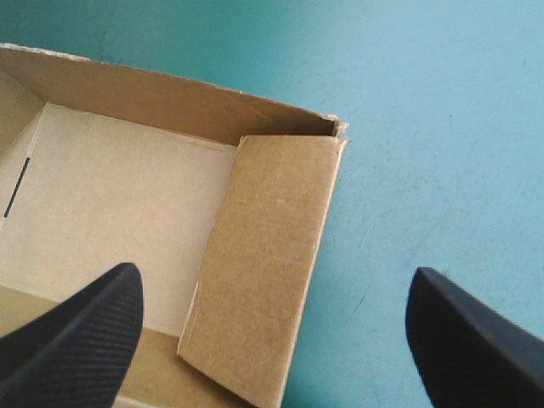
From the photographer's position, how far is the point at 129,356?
0.113 m

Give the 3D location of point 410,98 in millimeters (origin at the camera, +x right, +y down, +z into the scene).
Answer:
(130, -80, 391)

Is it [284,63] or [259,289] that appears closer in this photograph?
[259,289]

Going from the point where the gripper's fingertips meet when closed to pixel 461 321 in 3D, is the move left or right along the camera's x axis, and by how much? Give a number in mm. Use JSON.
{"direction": "right", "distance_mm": 40}

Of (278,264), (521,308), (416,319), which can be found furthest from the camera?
(521,308)

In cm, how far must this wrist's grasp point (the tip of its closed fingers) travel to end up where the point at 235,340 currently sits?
16.1

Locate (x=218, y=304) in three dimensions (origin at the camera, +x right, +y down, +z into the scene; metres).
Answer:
(-0.036, 0.082, 0.286)

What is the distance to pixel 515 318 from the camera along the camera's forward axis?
13.66 inches

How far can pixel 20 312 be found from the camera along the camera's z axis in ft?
1.084

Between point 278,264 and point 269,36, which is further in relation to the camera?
point 269,36

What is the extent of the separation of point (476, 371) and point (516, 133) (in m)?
0.353

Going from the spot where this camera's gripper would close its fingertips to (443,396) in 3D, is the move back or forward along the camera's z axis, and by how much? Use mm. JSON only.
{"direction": "back", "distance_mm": 22}

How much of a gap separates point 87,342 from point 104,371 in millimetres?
14

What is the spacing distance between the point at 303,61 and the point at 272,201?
18.4cm

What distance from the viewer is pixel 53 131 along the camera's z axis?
0.395 m

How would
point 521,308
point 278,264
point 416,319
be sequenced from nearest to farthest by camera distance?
1. point 416,319
2. point 278,264
3. point 521,308

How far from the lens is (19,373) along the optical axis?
6.7 centimetres

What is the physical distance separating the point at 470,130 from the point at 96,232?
347 millimetres

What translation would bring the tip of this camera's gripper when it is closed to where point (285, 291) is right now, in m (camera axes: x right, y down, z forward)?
(0.007, 0.032, 0.130)

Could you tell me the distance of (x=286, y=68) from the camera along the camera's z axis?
403 mm

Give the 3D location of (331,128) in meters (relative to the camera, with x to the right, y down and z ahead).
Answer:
(0.039, -0.036, 0.271)

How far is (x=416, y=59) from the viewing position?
1.307ft

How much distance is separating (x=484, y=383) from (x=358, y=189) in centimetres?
29.7

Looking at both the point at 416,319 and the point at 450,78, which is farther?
the point at 450,78

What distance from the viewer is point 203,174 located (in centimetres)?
38.3

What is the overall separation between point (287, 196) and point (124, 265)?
0.161m

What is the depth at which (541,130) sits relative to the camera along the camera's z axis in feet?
1.243
